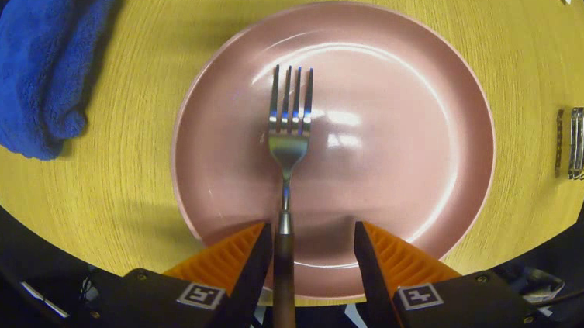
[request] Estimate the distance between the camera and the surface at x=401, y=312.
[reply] 6.2 cm
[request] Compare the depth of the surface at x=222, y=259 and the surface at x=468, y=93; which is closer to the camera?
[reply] The surface at x=222, y=259
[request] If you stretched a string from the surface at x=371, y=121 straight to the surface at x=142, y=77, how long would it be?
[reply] 16.3 cm
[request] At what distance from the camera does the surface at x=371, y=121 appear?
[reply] 15.6 cm
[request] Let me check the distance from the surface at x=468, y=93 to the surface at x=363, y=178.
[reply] 10.1 cm
